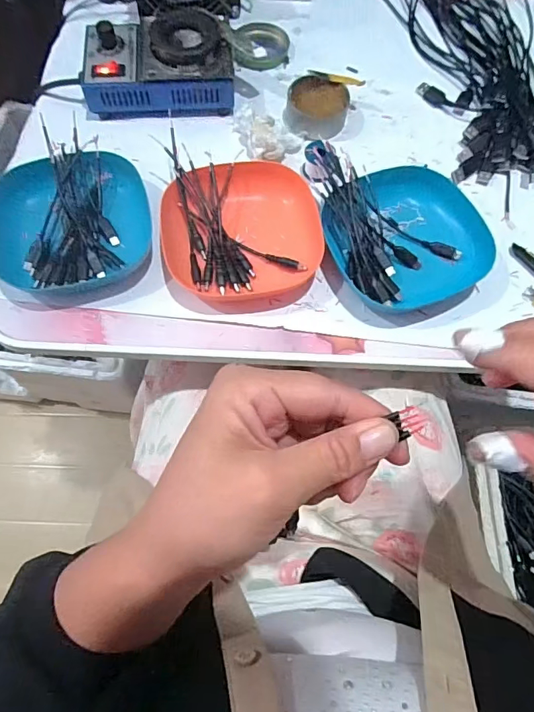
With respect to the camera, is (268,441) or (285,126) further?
(285,126)

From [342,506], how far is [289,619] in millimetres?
143

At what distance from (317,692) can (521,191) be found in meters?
0.468

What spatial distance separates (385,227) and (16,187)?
33.7cm

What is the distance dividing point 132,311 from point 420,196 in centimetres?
28.8

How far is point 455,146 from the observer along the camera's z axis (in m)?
0.484

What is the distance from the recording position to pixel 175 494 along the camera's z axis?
18.5 cm

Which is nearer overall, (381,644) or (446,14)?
(381,644)

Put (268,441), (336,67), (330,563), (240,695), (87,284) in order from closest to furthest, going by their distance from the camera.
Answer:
(268,441), (240,695), (330,563), (87,284), (336,67)

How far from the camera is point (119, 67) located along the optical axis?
0.462 metres

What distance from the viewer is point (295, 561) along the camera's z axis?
1.187 ft

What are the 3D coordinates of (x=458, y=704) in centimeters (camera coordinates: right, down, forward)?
(9.0, 16.5, 21.9)

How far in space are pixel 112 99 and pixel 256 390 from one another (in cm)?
41.7

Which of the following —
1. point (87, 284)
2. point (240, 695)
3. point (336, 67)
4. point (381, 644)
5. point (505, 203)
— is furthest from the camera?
point (336, 67)

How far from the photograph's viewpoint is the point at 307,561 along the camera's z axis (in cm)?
36.1

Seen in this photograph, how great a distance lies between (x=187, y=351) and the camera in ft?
1.299

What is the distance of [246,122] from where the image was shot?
0.466 meters

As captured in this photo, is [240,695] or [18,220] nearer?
[240,695]

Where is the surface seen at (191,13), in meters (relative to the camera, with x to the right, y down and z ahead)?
(-0.076, -0.348, 0.470)

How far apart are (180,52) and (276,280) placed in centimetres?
25.7

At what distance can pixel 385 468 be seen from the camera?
0.424 metres

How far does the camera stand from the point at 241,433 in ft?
0.610

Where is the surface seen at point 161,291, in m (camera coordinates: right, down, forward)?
(-0.094, -0.058, 0.413)
